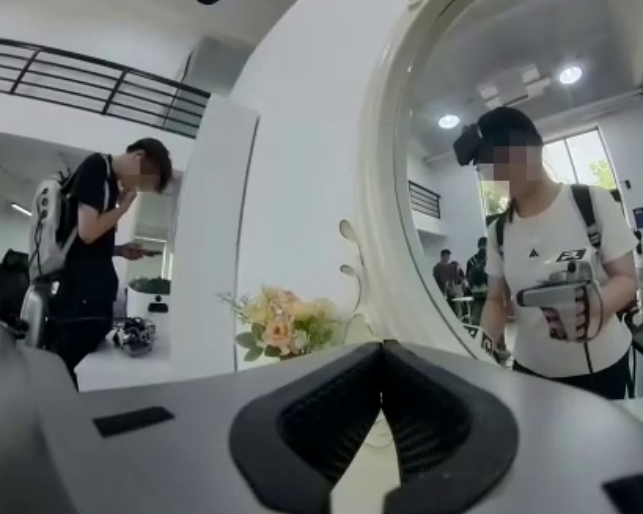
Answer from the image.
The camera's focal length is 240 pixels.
From this vantage point, how far off is pixel [203, 321]?
A: 614.0 cm B: 171.4 cm C: 90.5 cm D: 324.4 cm
Answer: C
What is the depth value of pixel [415, 29]?
A: 4.9 cm B: 23.6 cm C: 2.2 cm D: 10.7 cm
Answer: B
Distance, pixel [440, 359] to pixel [203, 321]?
A: 14.9 cm B: 52.4 cm C: 98.0 cm D: 28.0 cm
Answer: C
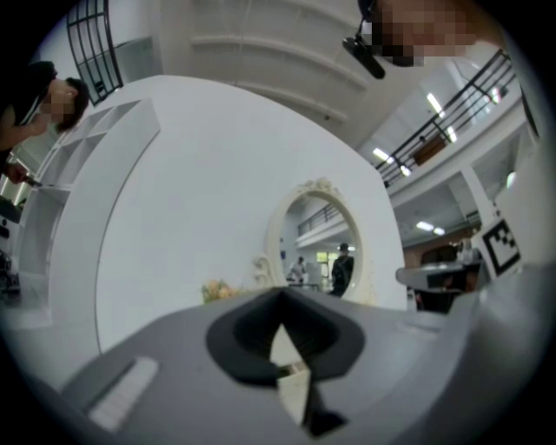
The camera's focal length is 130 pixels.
From this vantage point, how far off is pixel [276, 115]?
A: 395.5 cm B: 820.0 cm C: 190.7 cm D: 92.0 cm
Answer: D
What is the depth value of pixel [387, 278]?
A: 126.3 cm B: 64.1 cm C: 32.5 cm D: 248.9 cm
Answer: B
Distance, pixel [254, 202] to pixel [387, 278]?
A: 89.3 cm B: 182.4 cm C: 21.4 cm D: 43.7 cm
Answer: A
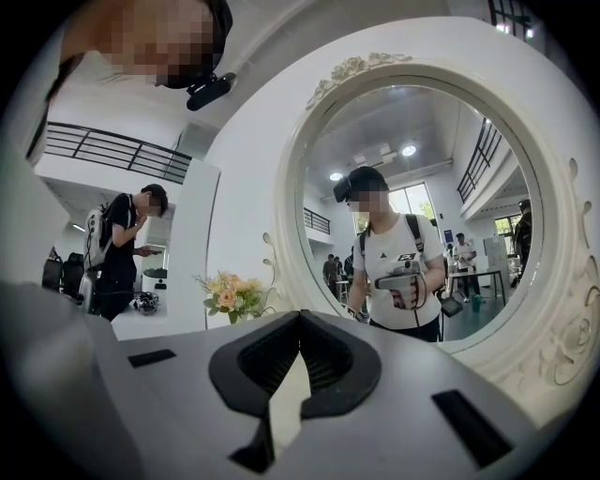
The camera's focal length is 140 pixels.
From this vantage point, how far off is pixel [182, 297]?
A: 68.5 cm B: 45.9 cm
Answer: A
What is the depth value of pixel [230, 238]?
A: 58.2 cm B: 81.6 cm C: 41.5 cm D: 29.5 cm
Answer: A
Distance, pixel [198, 215] to pixel [291, 140]?
A: 86.0 cm B: 262.0 cm C: 457.1 cm D: 150.1 cm
Answer: A
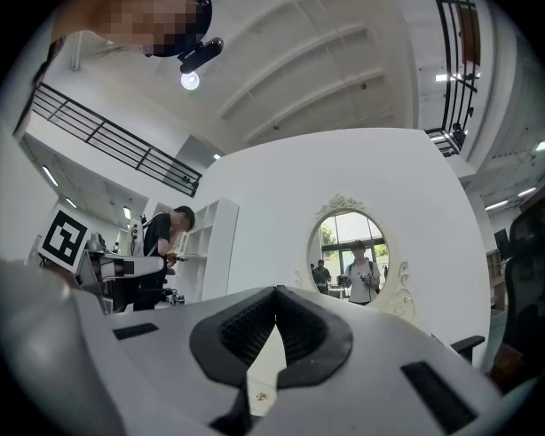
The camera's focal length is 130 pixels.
From this vantage point, how far off is pixel [283, 243]?
A: 63.4 cm B: 97.6 cm C: 150.2 cm D: 231.1 cm
Answer: B
What is the depth value of pixel [311, 162]?
A: 70.5 cm B: 110.8 cm C: 174.1 cm
Answer: B
Distance, pixel [375, 240] to pixel [262, 110]?
A: 520.3 cm B: 341.8 cm C: 224.5 cm
Answer: A
